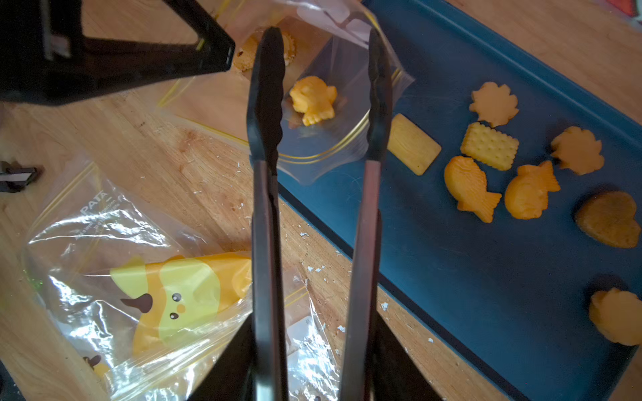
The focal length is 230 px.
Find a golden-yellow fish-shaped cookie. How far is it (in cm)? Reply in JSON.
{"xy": [464, 177], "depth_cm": 21.1}
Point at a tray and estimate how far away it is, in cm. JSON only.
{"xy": [498, 284], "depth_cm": 21.3}
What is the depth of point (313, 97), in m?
0.229
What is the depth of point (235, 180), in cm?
24.6
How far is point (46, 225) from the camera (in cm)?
18.8
